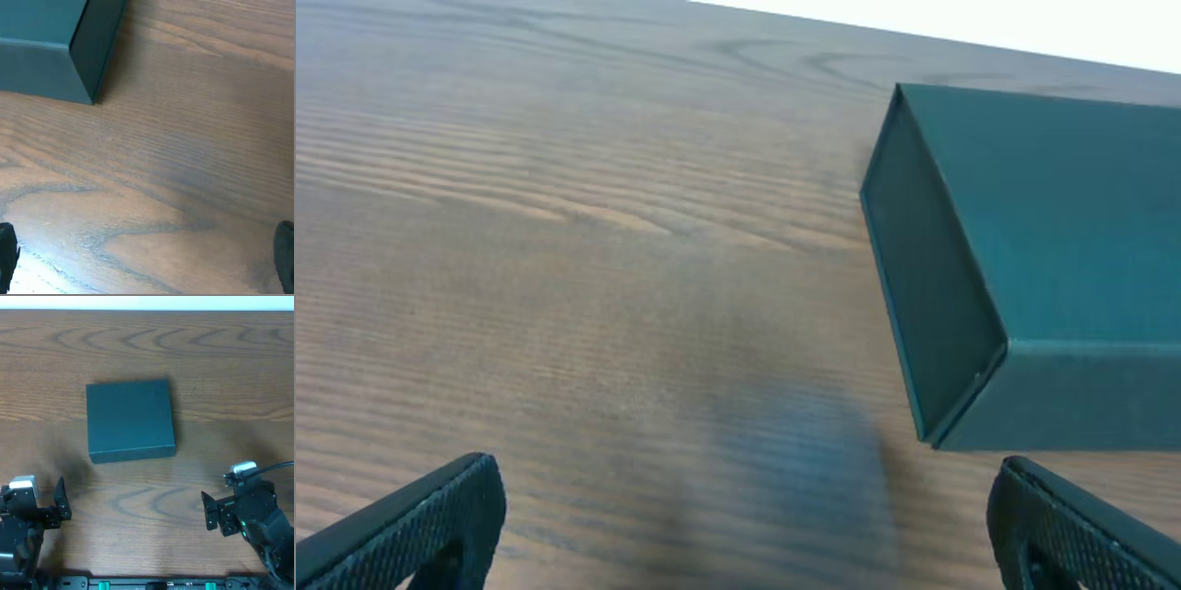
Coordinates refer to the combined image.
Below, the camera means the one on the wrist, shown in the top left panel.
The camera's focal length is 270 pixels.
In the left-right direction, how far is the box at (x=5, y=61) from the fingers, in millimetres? 117 mm left, more or less.
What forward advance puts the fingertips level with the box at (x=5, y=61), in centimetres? I'd say 16.1 cm.
